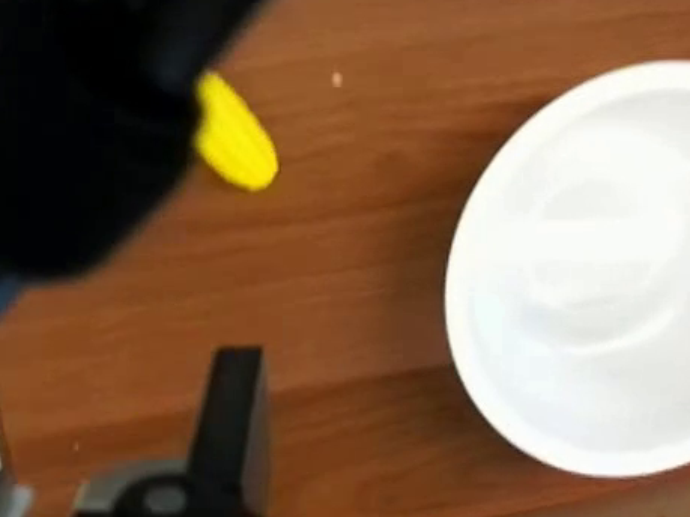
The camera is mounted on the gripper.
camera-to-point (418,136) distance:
56.2cm
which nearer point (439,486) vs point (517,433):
point (517,433)
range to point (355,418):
60.0cm
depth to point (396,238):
57.7cm
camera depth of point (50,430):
57.5cm
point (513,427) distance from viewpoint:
53.3cm
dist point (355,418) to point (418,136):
15.8cm
